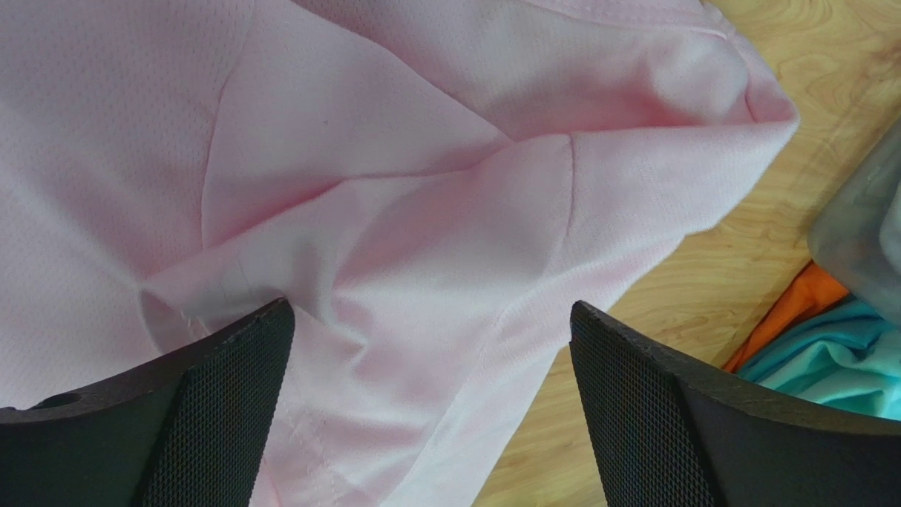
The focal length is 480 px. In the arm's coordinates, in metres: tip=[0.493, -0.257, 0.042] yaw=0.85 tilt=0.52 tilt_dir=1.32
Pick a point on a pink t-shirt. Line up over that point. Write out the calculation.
Pink t-shirt: pixel (398, 252)
Spot straight below the gripper: (425, 298)
Offset right in the image ~ -0.007 m
Offset up in the image ~ 0.018 m
Image right, in the arm's axes = (cos(yaw), sin(yaw)) = (cos(0.85), sin(0.85)) = (0.660, 0.751)
Image up, in the arm's axes = (-sin(yaw), cos(yaw)) = (-0.751, 0.660)
Move = offset right * image right + offset up * image up = -0.007 * (0.660, 0.751) + 0.018 * (-0.751, 0.660) = (-0.018, 0.007) m
Target = tip + move = (0.493, -0.257) + (-0.018, 0.007) = (0.475, -0.250) m
Distance to move = sqrt((-0.018)**2 + 0.007**2) = 0.019 m
Already lined up (within 0.02 m)? 0.019 < 0.02, so yes
